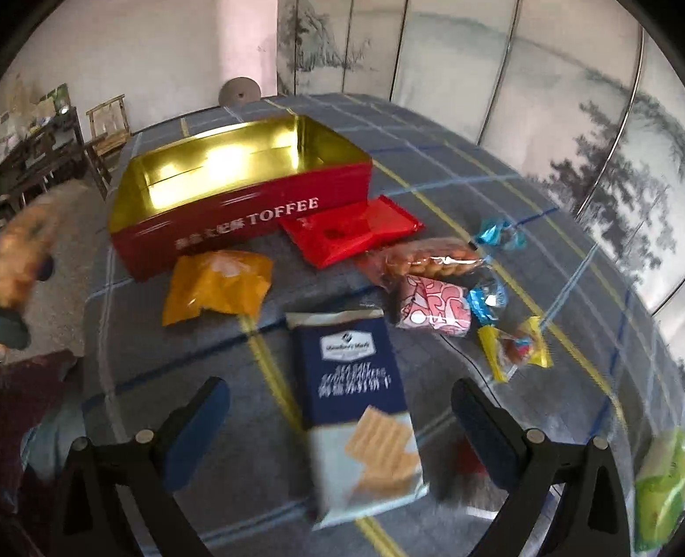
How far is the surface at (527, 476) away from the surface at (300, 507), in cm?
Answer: Roughly 11.2cm
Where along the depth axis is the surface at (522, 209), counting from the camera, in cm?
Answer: Roughly 33.2cm
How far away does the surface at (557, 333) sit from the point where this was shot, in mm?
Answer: Roughly 190mm
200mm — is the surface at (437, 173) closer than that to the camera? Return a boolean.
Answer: False
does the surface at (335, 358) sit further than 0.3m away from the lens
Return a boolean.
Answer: False
